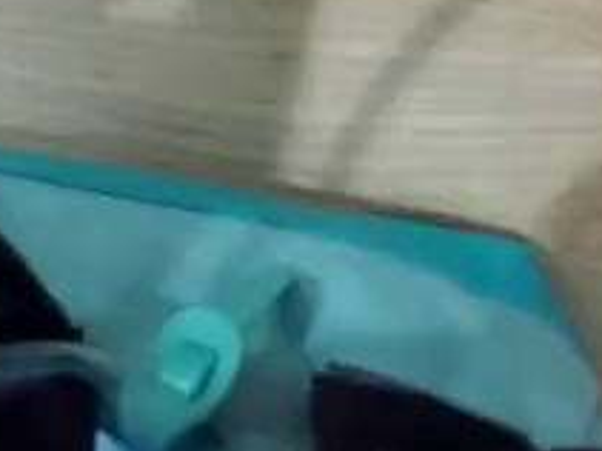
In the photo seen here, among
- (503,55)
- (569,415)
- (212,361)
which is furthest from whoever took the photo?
(503,55)

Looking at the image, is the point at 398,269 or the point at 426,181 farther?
the point at 426,181

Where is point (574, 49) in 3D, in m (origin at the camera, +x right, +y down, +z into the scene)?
(0.062, -0.039, 0.250)

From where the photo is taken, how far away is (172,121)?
0.922 feet

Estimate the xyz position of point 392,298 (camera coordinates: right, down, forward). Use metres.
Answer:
(0.019, 0.016, 0.229)

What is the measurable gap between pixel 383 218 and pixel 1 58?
0.12 m

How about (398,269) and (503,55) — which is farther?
(503,55)

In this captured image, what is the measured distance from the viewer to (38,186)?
0.26m

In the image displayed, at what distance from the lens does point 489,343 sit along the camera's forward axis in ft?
0.75

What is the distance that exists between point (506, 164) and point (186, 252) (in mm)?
80

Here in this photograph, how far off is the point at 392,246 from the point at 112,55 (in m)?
0.09

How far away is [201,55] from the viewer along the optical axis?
0.907 feet

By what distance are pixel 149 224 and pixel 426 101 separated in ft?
0.24

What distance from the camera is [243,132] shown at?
27.6cm

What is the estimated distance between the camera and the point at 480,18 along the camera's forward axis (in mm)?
255

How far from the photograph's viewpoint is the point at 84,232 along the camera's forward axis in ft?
0.80

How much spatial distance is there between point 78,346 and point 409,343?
0.07 m

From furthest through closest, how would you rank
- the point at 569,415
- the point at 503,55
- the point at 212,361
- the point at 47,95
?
1. the point at 47,95
2. the point at 503,55
3. the point at 569,415
4. the point at 212,361

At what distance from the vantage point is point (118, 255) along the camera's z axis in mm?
236

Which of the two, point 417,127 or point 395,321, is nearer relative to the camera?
point 395,321

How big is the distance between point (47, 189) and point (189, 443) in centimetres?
8.7

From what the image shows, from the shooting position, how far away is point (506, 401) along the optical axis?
22.3 centimetres

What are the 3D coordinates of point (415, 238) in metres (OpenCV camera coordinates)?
(0.027, 0.003, 0.253)
